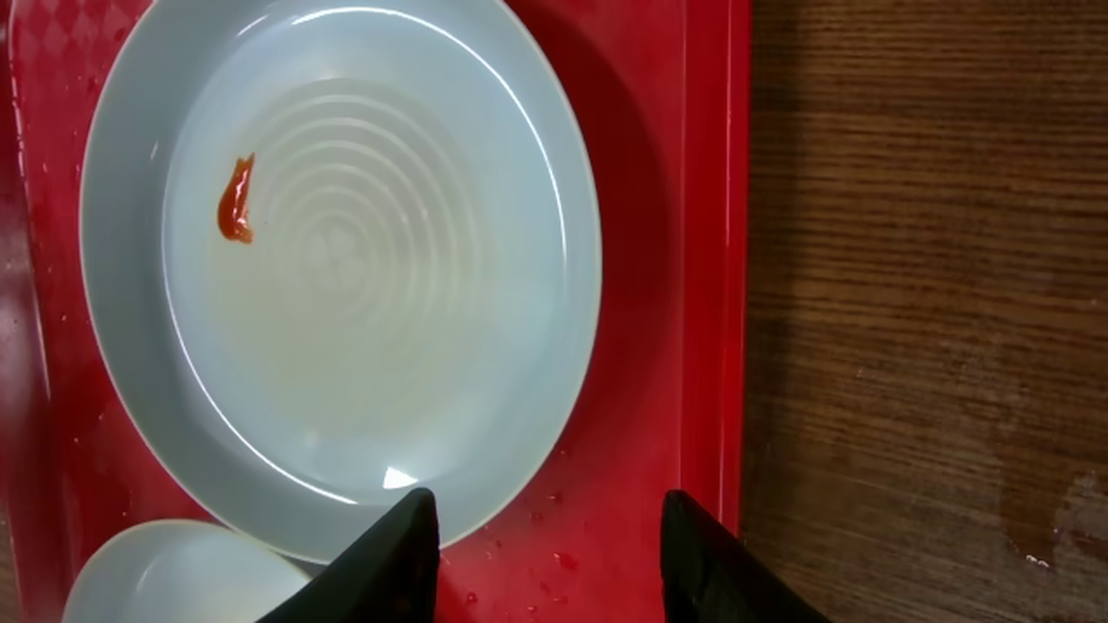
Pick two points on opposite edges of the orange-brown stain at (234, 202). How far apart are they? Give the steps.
Actual size ≈ 2.7 cm
Endpoints: (234, 241), (236, 161)
Size in the image = √((236 - 234)² + (241 - 161)²) = 80 px
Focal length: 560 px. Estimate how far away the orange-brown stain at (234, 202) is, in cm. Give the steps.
Distance = focal length × actual size / size in the image = 560 × 2.7 / 80 = 18.9 cm
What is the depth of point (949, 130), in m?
0.13
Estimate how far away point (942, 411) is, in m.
0.13
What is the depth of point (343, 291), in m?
0.18
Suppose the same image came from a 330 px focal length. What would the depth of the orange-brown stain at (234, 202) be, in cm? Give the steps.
Distance = focal length × actual size / size in the image = 330 × 2.7 / 80 = 11.1 cm
